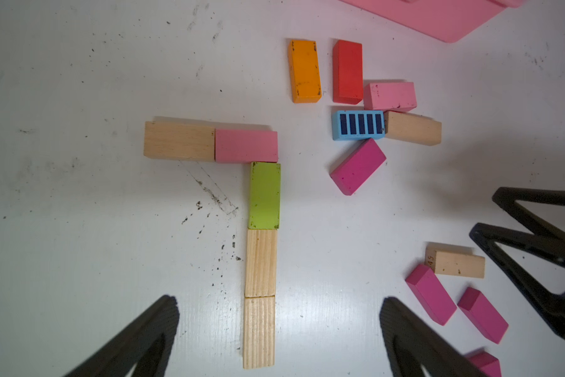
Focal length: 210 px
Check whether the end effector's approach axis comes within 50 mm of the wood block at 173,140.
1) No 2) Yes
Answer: 1)
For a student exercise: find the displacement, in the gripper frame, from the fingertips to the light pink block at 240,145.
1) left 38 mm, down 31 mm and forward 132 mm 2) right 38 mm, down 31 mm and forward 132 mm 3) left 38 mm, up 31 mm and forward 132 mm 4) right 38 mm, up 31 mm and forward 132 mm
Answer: 3)
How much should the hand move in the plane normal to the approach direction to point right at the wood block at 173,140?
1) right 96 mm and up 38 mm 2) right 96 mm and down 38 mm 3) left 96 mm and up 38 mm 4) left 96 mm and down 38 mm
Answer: 3)
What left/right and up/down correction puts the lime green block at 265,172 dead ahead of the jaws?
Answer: left 14 mm and up 9 mm
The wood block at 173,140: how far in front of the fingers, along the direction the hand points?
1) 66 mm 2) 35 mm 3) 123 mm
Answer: 3)
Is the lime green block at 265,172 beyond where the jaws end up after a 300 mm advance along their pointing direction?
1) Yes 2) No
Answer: 2)
